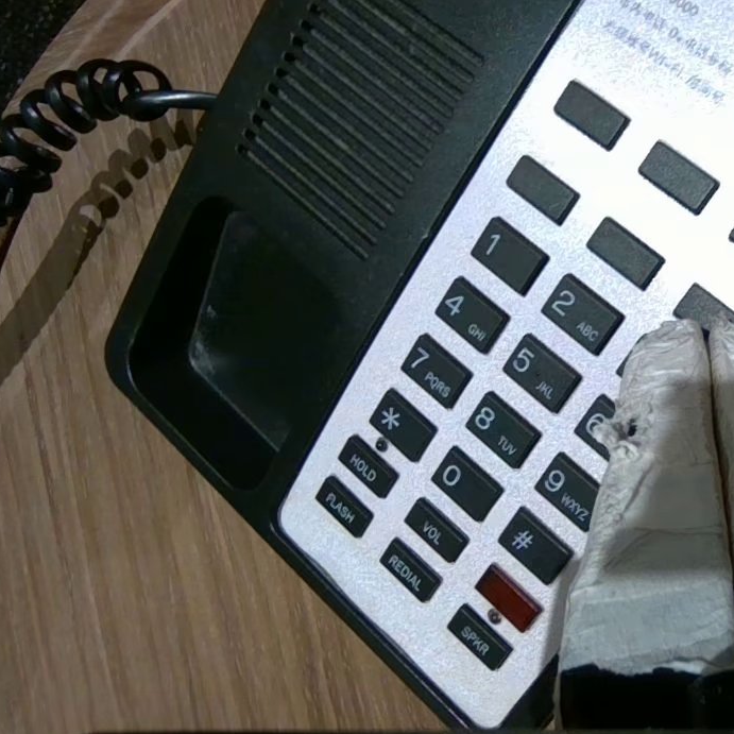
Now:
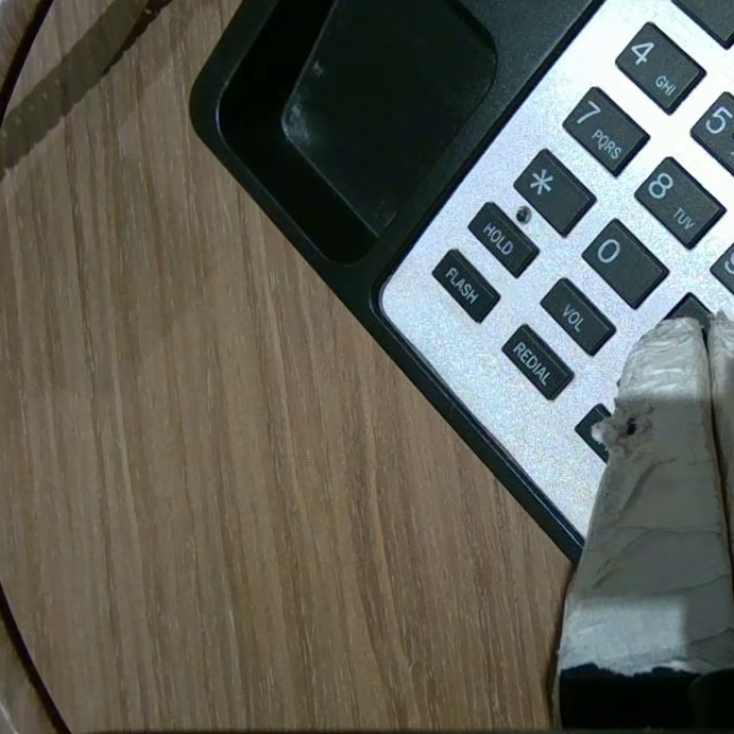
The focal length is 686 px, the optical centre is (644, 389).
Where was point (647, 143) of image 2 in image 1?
[471, 380]
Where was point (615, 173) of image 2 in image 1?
[449, 407]
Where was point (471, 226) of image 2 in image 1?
[340, 457]
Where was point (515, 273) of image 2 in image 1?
[382, 495]
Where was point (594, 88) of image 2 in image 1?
[422, 335]
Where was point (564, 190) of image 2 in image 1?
[410, 425]
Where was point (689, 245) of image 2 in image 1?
[516, 466]
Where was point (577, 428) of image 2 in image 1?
[449, 626]
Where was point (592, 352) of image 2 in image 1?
[451, 560]
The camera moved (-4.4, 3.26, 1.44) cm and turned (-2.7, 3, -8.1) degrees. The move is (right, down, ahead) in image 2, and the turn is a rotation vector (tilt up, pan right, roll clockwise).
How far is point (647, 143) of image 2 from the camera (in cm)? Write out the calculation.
In image 1: (471, 380)
Lens distortion: small
Corrected for the turn = (471, 380) rotated by (2.7, -3, 8.1) degrees = (437, 320)
Shift in x = 437 − 647 = -210 px
Pixels from centre = 437 − 644 = -207 px
Depth = (focal length × move right − pixels from centre × move ahead) / shift = (686 × (-4.4) − (-207) × 1.44) / (-210) = (-3018.4 − (-298.08)) / (-210) = -2720.32 / (-210) = 13.0 cm
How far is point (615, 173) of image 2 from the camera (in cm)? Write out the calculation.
In image 1: (449, 407)
Lens distortion: small
Corrected for the turn = (449, 407) rotated by (2.7, -3, 8.1) degrees = (411, 344)
Shift in x = 411 − 615 = -204 px
Pixels from centre = 411 − 644 = -233 px
Depth = (focal length × move right − pixels from centre × move ahead) / shift = (686 × (-4.4) − (-233) × 1.44) / (-204) = (-3018.4 − (-335.52)) / (-204) = -2682.88 / (-204) = 13.2 cm
